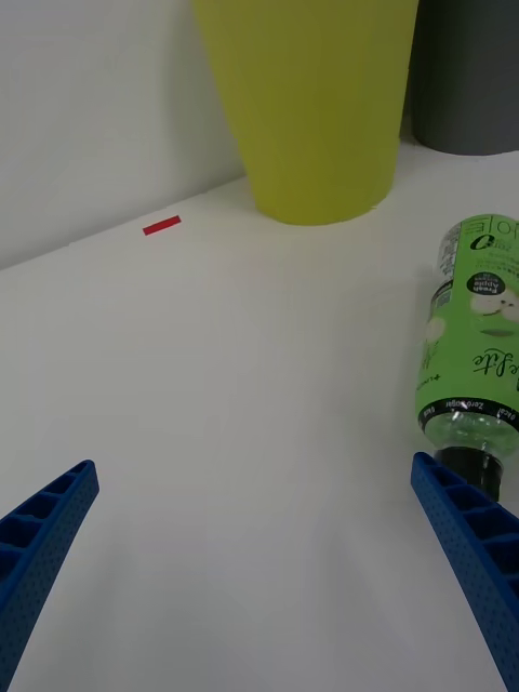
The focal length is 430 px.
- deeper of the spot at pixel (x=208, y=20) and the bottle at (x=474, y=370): the spot at pixel (x=208, y=20)
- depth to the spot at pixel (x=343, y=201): 42.6 cm
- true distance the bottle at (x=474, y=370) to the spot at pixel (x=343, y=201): 26.0 cm
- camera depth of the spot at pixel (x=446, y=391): 22.6 cm
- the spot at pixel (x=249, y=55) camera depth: 33.2 cm
